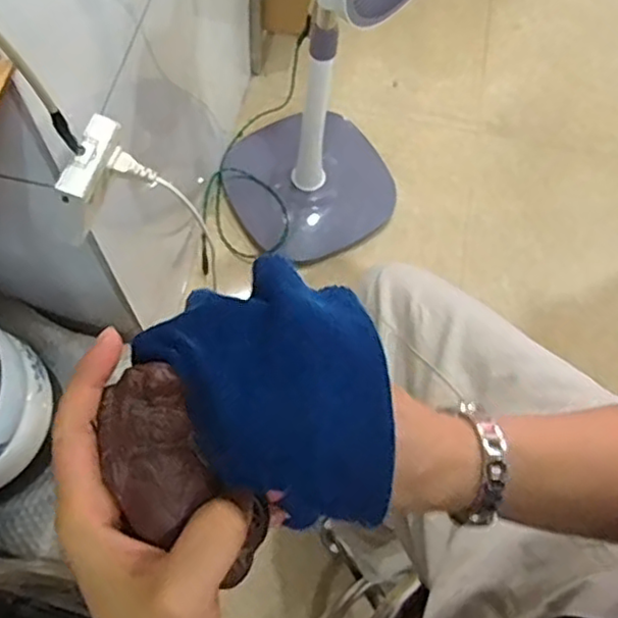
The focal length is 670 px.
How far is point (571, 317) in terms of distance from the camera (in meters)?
1.222

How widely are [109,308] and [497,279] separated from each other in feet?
2.272

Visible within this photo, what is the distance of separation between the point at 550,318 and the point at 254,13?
0.767m

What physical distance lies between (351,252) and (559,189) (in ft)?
1.396

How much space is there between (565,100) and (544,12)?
234 mm

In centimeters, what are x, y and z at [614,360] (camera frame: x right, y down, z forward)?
(50.9, 7.9, 118.8)

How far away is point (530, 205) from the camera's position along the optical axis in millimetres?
1288

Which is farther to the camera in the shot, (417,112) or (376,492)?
(417,112)

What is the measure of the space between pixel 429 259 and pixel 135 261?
0.525 metres

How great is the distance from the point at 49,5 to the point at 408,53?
30.25 inches

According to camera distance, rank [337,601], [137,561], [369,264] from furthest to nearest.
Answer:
[369,264] > [337,601] > [137,561]

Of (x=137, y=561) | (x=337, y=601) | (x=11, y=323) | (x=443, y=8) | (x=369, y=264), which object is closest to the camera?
(x=137, y=561)

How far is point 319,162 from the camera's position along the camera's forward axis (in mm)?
1216

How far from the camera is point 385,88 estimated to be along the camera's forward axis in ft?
4.411

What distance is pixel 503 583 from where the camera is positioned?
46.4 cm

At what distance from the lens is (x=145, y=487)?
0.931 ft

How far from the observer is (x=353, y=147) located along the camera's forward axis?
123.9 centimetres

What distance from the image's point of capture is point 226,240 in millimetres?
1221

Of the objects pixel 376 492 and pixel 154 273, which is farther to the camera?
pixel 154 273

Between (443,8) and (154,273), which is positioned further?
(443,8)

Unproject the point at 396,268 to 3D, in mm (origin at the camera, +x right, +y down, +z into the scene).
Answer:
(87, -44, 690)

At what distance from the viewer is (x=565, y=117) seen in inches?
52.56

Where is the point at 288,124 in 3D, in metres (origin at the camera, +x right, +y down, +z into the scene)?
(-0.042, -0.364, 1.288)
